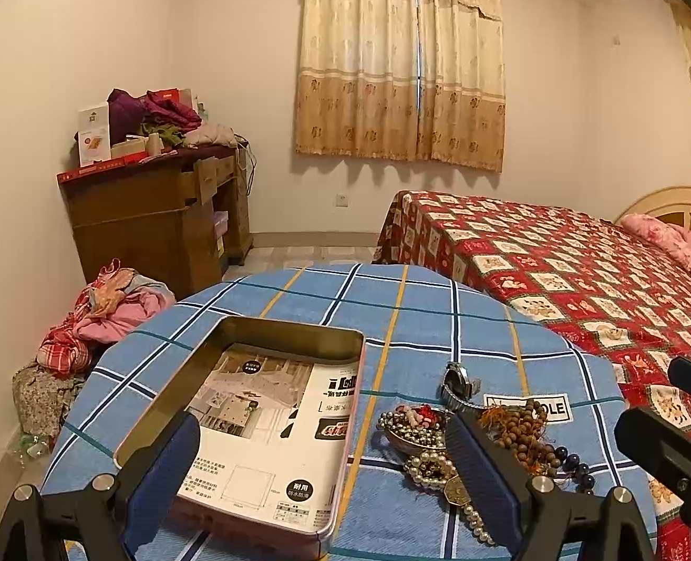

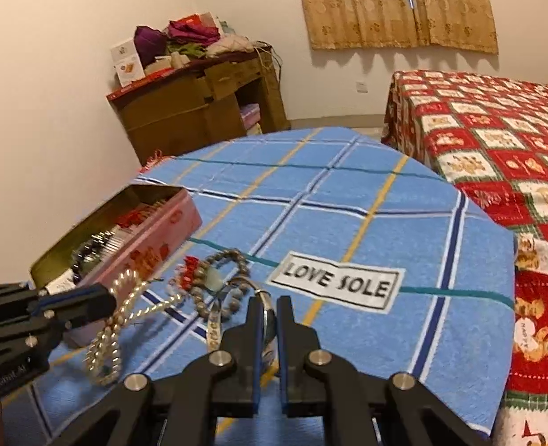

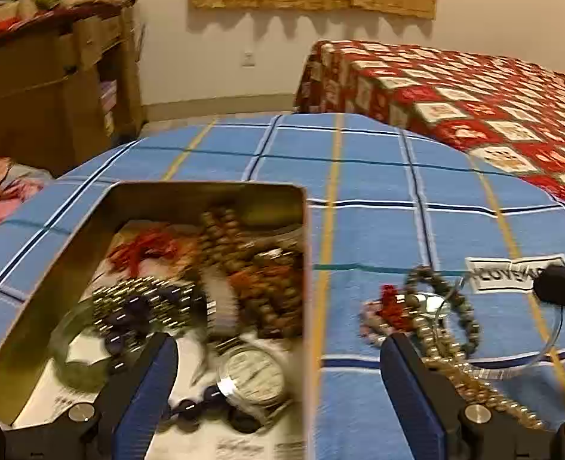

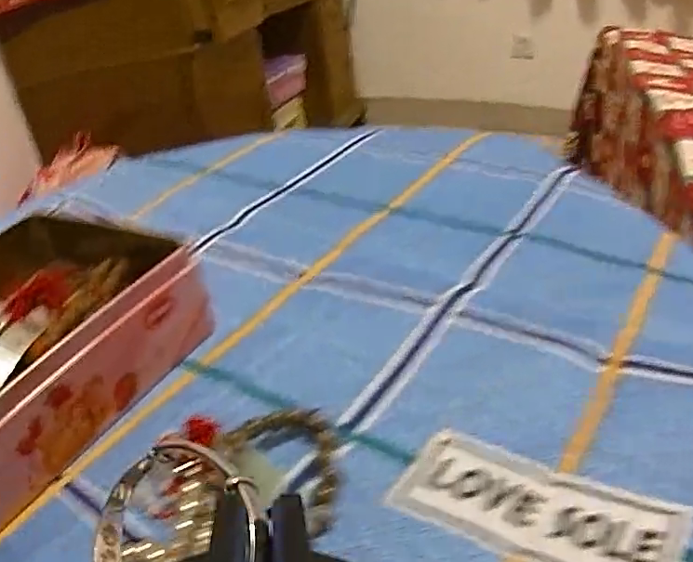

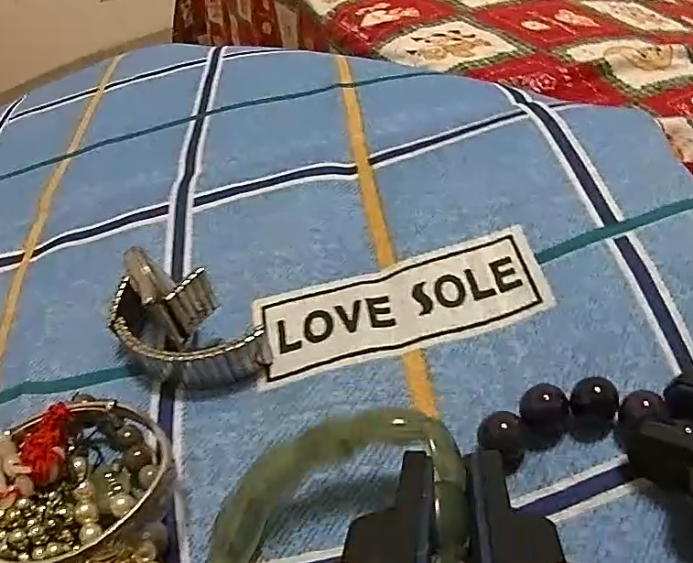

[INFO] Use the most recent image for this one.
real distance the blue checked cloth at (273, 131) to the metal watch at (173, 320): 0.13 m.
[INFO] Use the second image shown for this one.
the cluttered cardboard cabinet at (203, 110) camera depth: 1.15 m.
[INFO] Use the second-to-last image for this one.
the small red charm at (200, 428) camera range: 0.19 m.
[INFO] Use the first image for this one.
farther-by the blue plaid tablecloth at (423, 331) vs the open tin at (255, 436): 0.14 m.
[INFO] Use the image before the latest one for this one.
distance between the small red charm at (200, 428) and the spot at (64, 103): 1.35 m.
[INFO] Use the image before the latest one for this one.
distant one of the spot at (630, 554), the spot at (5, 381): The spot at (5, 381).
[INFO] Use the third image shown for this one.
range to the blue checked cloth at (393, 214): 0.30 m.
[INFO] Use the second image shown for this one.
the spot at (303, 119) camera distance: 2.21 m.
